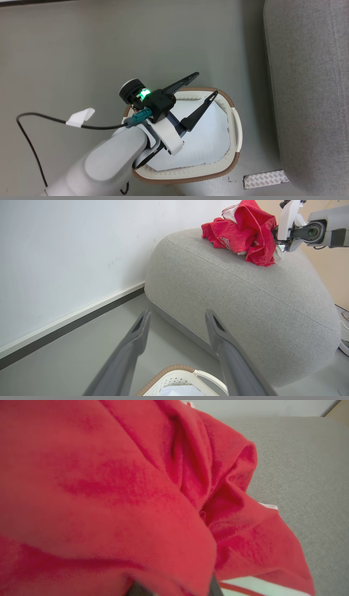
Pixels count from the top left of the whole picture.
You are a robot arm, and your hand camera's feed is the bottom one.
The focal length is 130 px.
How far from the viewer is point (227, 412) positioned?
38.2 cm

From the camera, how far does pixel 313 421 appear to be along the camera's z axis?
279 millimetres
